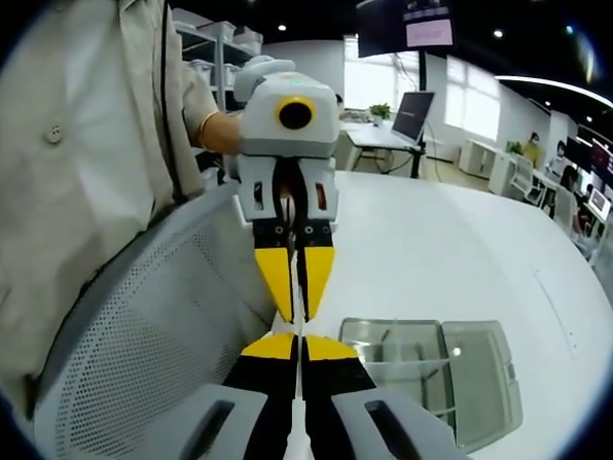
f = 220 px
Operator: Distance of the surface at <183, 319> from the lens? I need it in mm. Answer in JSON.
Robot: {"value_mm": 194}
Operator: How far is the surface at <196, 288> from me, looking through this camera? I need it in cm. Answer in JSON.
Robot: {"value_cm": 22.6}
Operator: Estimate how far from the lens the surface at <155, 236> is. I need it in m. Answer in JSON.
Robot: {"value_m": 0.178}
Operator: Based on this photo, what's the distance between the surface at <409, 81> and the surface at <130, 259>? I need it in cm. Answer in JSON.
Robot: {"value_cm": 514.5}
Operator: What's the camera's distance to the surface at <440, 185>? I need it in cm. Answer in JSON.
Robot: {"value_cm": 68.8}
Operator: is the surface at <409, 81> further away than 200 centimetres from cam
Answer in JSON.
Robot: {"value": true}
